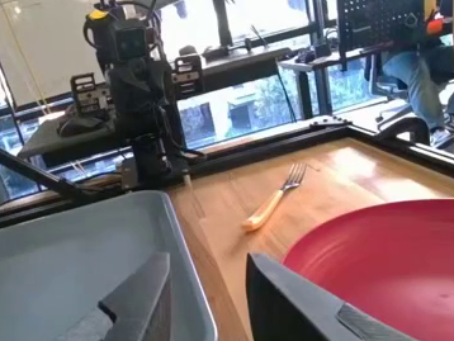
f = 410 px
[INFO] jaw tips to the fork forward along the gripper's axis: 39.0 cm.
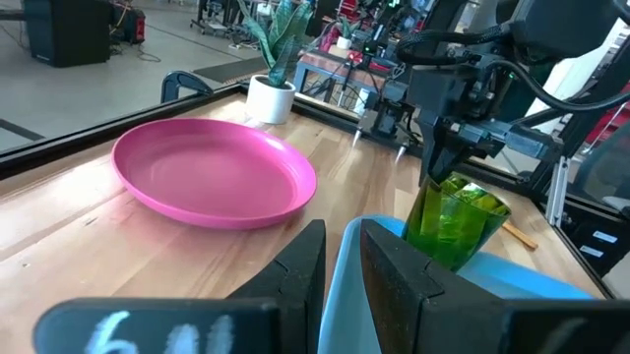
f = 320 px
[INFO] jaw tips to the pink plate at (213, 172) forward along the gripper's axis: 31.4 cm.
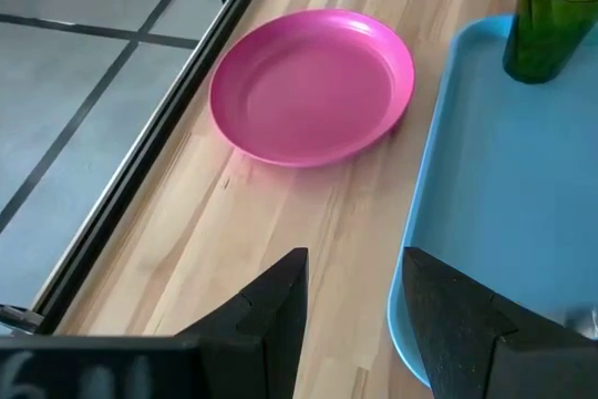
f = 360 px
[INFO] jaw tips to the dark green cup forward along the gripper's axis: 29.8 cm.
